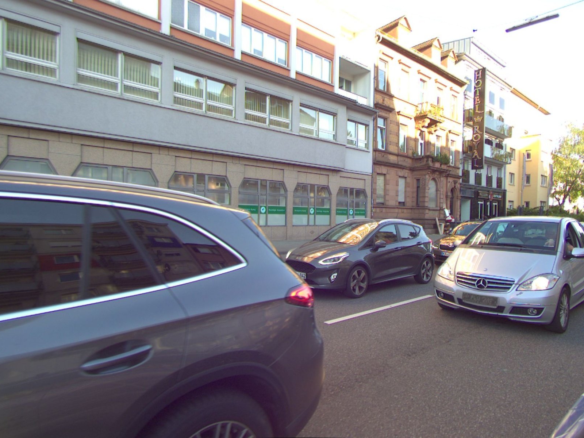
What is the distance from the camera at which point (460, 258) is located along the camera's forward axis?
5.68 meters

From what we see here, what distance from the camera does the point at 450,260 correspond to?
19.1ft

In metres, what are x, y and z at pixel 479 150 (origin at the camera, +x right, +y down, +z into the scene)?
(16.41, -5.74, 31.08)

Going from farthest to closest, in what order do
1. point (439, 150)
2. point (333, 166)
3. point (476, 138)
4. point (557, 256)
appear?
1. point (476, 138)
2. point (439, 150)
3. point (333, 166)
4. point (557, 256)

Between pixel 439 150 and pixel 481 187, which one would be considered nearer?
pixel 439 150

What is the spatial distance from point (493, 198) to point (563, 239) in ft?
114

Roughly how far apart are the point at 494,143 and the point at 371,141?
20.8 meters

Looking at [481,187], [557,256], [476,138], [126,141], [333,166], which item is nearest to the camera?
[557,256]

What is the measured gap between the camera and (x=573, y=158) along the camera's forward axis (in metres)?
41.1

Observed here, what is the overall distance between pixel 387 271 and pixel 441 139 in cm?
2612

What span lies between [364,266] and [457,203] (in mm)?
28388

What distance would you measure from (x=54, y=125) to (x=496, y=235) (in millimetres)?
13467

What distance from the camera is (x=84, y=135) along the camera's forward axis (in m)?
13.3

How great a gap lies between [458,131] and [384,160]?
11.4 meters

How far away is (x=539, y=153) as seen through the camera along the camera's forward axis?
4054cm

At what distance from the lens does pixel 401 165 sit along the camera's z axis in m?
26.0

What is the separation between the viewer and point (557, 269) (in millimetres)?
4837

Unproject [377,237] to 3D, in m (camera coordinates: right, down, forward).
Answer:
(1.98, 0.41, 8.28)

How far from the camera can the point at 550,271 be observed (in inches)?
189

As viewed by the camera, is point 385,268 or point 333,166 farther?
point 333,166

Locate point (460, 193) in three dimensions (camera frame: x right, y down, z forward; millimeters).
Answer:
(15037, -2142, 31804)

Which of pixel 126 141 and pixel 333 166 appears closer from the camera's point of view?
pixel 126 141

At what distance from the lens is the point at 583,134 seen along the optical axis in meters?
41.9
